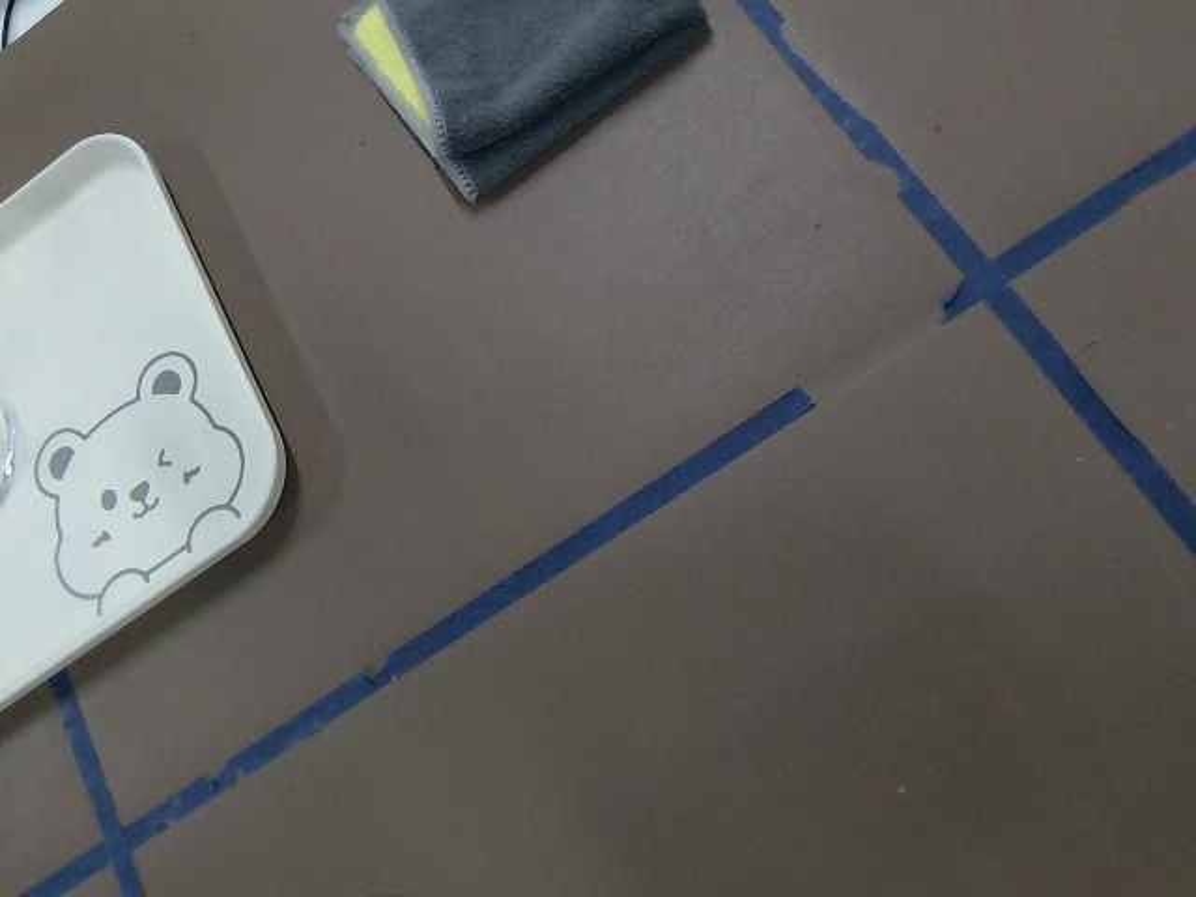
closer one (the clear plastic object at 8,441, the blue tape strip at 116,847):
The blue tape strip
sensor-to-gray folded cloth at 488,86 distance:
35.1 centimetres
